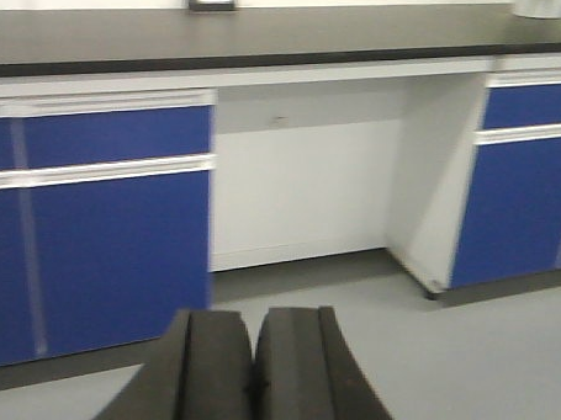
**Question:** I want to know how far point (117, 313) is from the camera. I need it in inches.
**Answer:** 56.2 inches.

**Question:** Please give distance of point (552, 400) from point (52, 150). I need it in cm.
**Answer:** 126.7 centimetres.

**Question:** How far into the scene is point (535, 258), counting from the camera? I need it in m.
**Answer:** 1.821 metres.

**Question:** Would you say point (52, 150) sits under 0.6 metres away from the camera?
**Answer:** No.

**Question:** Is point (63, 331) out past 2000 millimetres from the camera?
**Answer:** No.

